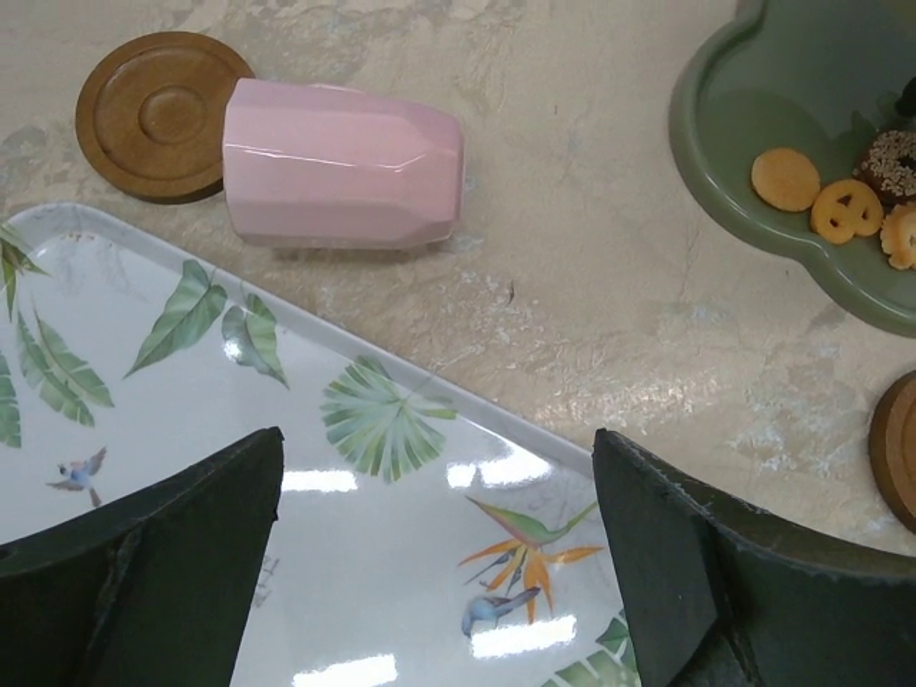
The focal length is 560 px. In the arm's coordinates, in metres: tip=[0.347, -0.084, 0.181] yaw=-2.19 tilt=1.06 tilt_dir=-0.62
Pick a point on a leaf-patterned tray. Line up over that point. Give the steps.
Leaf-patterned tray: at (437, 557)
Spot straight below the gripper: (443, 457)
Error right in the picture ~ -0.003 m
Error up in the picture ~ -0.051 m
Picture right, in the arm's axes = (cos(yaw), sin(yaw)) = (cos(-2.19), sin(-2.19)) = (-0.580, -0.814)
Picture up, in the arm's axes = (-sin(yaw), cos(yaw)) = (0.814, -0.580)
Move = error right * picture right + error up * picture up = -0.003 * (-0.580, -0.814) + (-0.051) * (0.814, -0.580) = (-0.040, 0.032) m
New position = tip + move = (0.347, -0.084) + (-0.040, 0.032) = (0.307, -0.052) m
Length of the move = sqrt((-0.040)**2 + 0.032**2) = 0.051 m
Lined up before moving (within 0.02 m)? 0.051 >= 0.02, so no
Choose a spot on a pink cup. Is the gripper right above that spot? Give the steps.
Pink cup: at (329, 165)
Spot straight below the gripper: (443, 457)
Error right in the picture ~ -0.053 m
Error up in the picture ~ 0.130 m
Picture right, in the arm's axes = (cos(yaw), sin(yaw)) = (cos(-2.19), sin(-2.19)) = (-0.580, -0.814)
Picture up, in the arm's axes = (-sin(yaw), cos(yaw)) = (0.814, -0.580)
Move = error right * picture right + error up * picture up = -0.053 * (-0.580, -0.814) + 0.130 * (0.814, -0.580) = (0.137, -0.032) m
New position = tip + move = (0.347, -0.084) + (0.137, -0.032) = (0.484, -0.116) m
Length of the move = sqrt(0.137**2 + (-0.032)**2) = 0.141 m
Lined up (within 0.02 m)? 0.141 >= 0.02, so no
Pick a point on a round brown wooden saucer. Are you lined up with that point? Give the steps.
Round brown wooden saucer: at (150, 108)
Spot straight below the gripper: (443, 457)
Error right in the picture ~ -0.180 m
Error up in the picture ~ 0.206 m
Picture right, in the arm's axes = (cos(yaw), sin(yaw)) = (cos(-2.19), sin(-2.19)) = (-0.580, -0.814)
Picture up, in the arm's axes = (-sin(yaw), cos(yaw)) = (0.814, -0.580)
Move = error right * picture right + error up * picture up = -0.180 * (-0.580, -0.814) + 0.206 * (0.814, -0.580) = (0.272, 0.027) m
New position = tip + move = (0.347, -0.084) + (0.272, 0.027) = (0.619, -0.057) m
Length of the move = sqrt(0.272**2 + 0.027**2) = 0.273 m
Lined up (within 0.02 m)? 0.273 >= 0.02, so no
